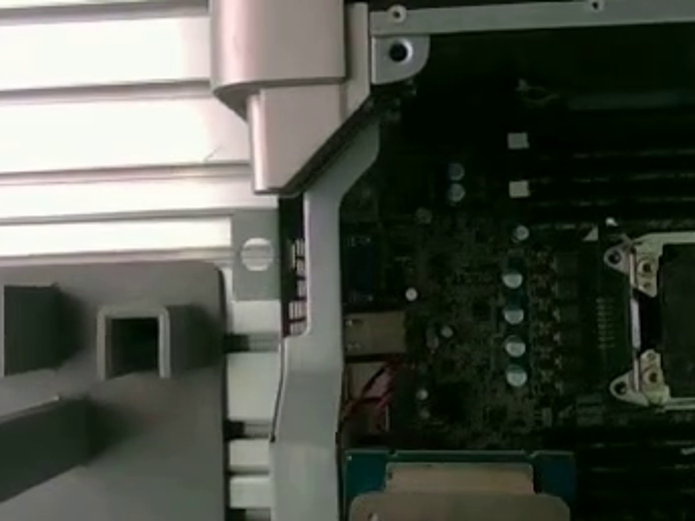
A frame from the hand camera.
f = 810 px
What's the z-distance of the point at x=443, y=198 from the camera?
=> 34.5 cm
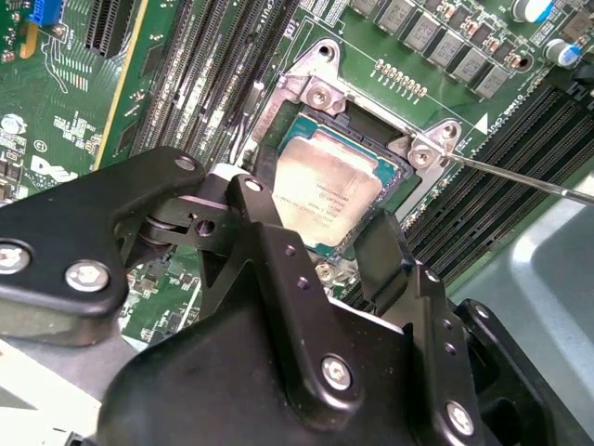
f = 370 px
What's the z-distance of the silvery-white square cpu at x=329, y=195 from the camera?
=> 14.9 cm
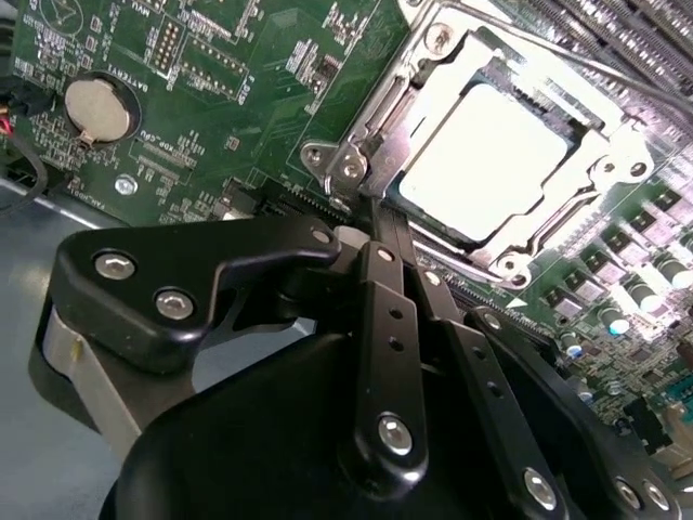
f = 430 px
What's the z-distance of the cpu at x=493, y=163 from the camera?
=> 13.6 cm
